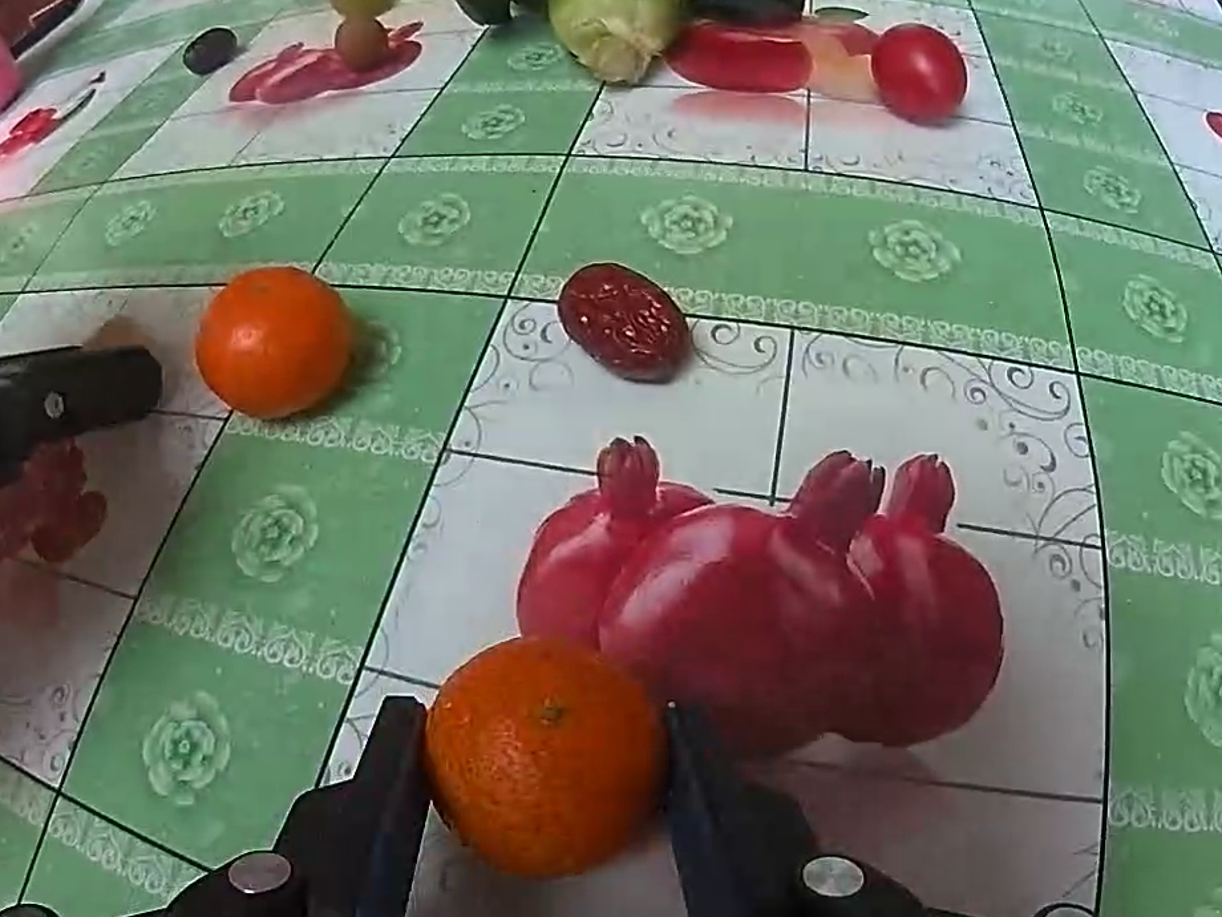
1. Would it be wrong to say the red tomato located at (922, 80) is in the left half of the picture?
Yes.
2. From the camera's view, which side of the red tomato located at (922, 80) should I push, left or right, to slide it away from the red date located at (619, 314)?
Left.
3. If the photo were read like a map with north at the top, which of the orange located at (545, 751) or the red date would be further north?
The red date.
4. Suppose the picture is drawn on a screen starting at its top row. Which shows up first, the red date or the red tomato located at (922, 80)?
The red tomato.
